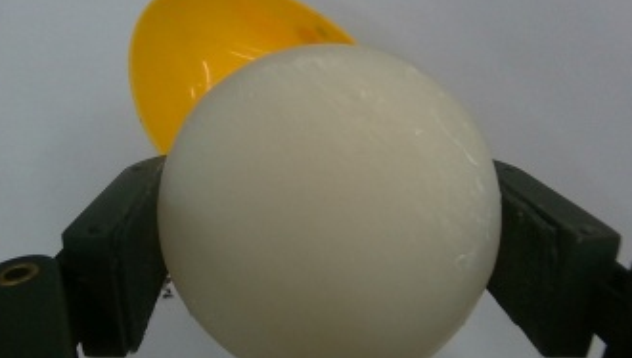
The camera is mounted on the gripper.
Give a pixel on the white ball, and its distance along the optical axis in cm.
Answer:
column 330, row 219, 7.6 cm
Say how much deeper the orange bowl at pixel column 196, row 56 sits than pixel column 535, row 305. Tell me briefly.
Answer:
Estimated 8.9 cm.
